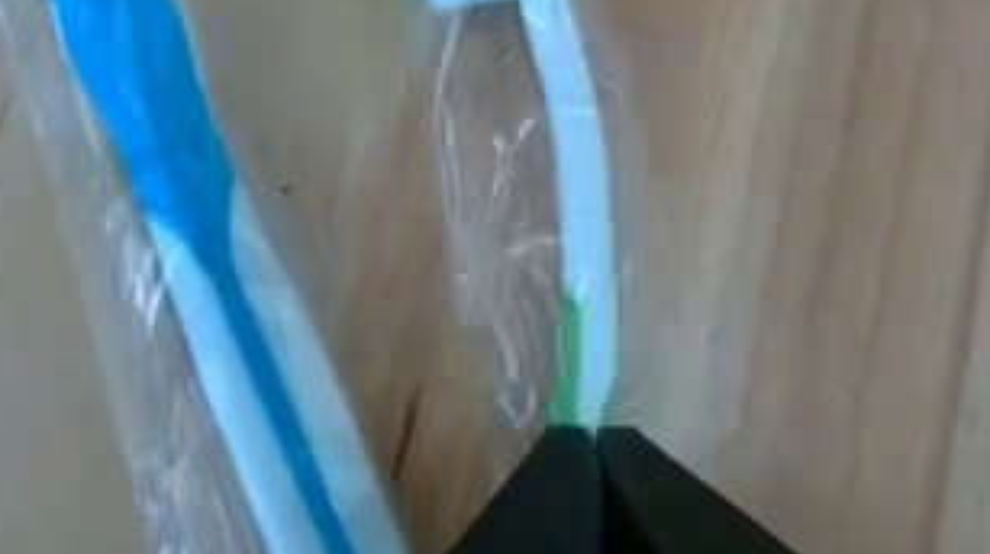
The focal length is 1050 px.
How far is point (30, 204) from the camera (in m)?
0.118
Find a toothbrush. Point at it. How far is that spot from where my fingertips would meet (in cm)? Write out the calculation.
Where the fingertips would meet: at (595, 466), depth: about 10.9 cm
Toothbrush: at (259, 355), depth: about 11.8 cm
Ahead = object depth - fingertip depth = 11.8 - 10.9 = 0.9 cm
Right of the fingertips: about -3.7 cm
Down from the fingertips: about -1.1 cm
Straight-line distance = sqrt(ahead^2 + right^2 + down^2) = sqrt(0.9^2 + (-3.7)^2 + (-1.1)^2) = 4.0 cm
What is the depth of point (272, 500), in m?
0.116
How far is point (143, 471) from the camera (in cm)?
11.7
